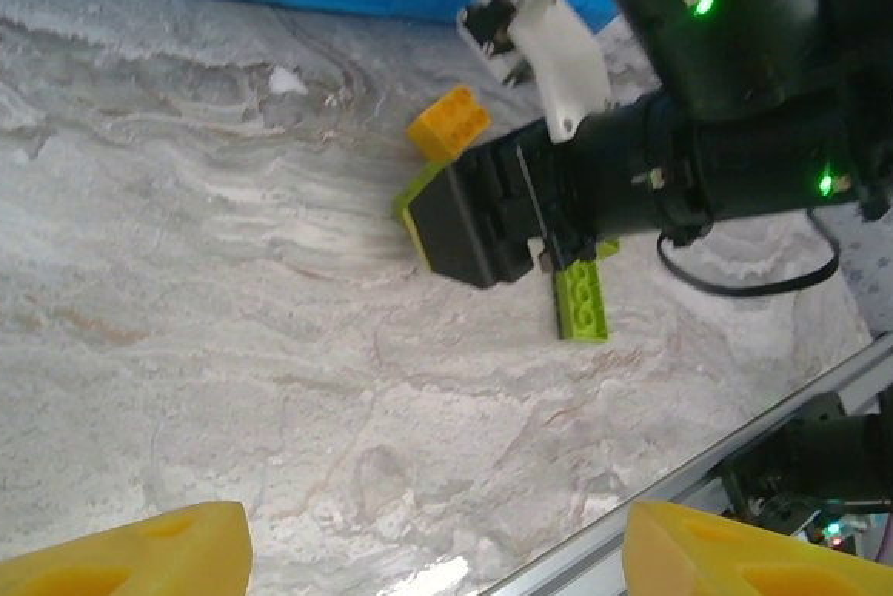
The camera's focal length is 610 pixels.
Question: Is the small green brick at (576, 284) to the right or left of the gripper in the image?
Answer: right

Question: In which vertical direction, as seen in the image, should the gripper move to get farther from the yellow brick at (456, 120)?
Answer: down

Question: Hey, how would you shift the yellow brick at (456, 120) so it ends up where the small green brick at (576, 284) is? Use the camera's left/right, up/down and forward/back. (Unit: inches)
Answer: right: 3.2, down: 3.9 and forward: 1.1

